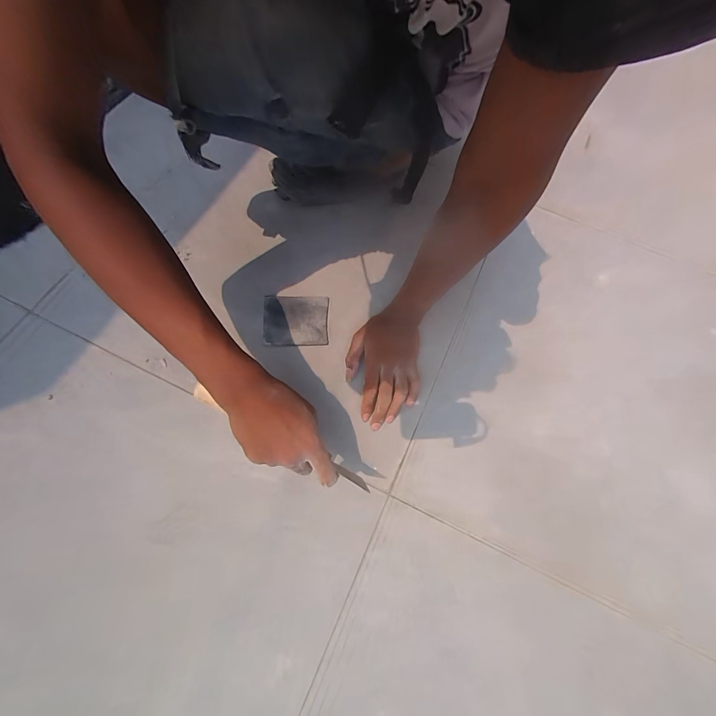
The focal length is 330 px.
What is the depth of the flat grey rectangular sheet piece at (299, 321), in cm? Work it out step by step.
Edge pixels: (263, 320), (327, 320)
Actual span ≈ 10.3 cm
Apparent span = 327 - 263 = 64 px
Distance from the camera = focal length × actual span / apparent span = 330 × 10.3 / 64 = 53.1 cm
